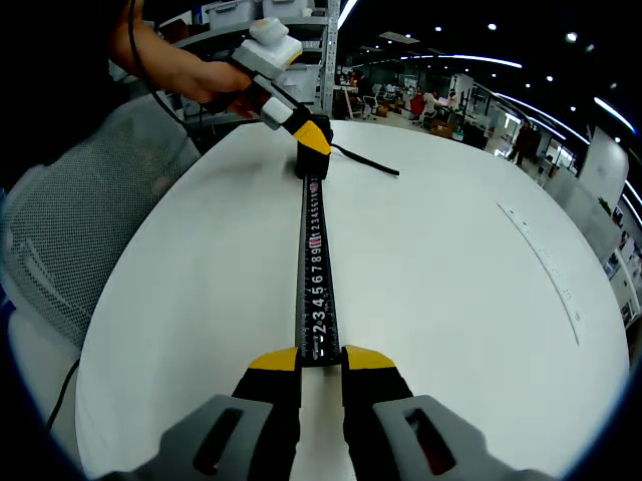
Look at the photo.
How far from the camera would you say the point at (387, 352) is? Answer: approx. 13.1 cm
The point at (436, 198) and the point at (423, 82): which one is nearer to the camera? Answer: the point at (436, 198)
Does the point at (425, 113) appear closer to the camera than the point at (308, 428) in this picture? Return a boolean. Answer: false
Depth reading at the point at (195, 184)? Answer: approx. 27.2 cm
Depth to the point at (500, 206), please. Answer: approx. 30.9 cm
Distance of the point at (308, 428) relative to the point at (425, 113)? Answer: approx. 522.2 cm
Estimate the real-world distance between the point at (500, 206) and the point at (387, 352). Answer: approx. 37.2 cm
